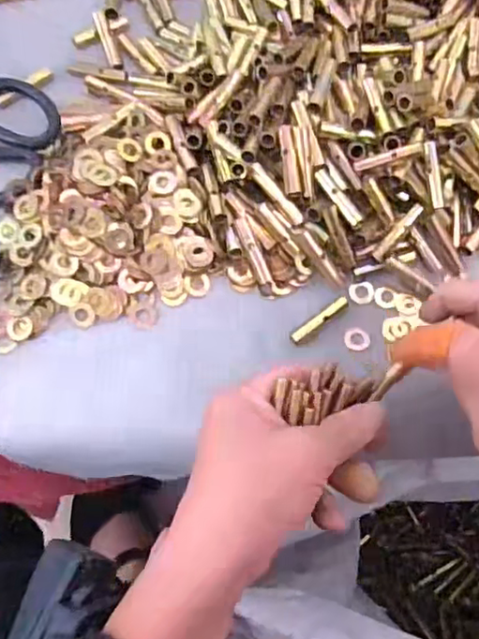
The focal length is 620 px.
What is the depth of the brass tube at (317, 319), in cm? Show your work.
Endpoints: (291, 342), (348, 299)
Real size ≈ 4.4 cm
Apparent size = sqrt((348 - 291)^2 + (342 - 299)^2) = 71 px
Distance from the camera = focal length * real size / apparent size = 620 * 4.4 / 71 = 38.4 cm
